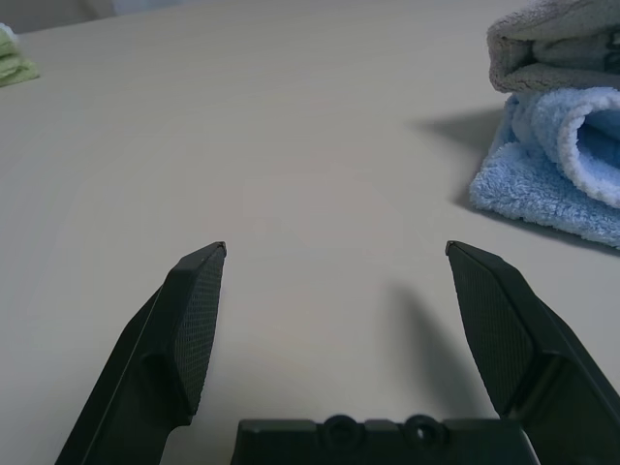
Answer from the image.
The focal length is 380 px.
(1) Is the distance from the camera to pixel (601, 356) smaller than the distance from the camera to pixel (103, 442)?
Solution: No
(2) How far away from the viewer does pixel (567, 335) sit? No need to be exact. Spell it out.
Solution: Seventy-nine millimetres
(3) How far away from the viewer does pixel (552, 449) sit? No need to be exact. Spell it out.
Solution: Seventy-nine millimetres
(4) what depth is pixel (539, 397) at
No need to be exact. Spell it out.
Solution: Eighty-two millimetres
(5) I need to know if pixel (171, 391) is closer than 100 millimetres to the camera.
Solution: Yes
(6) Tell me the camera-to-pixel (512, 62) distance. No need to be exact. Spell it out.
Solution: Two hundred sixteen millimetres
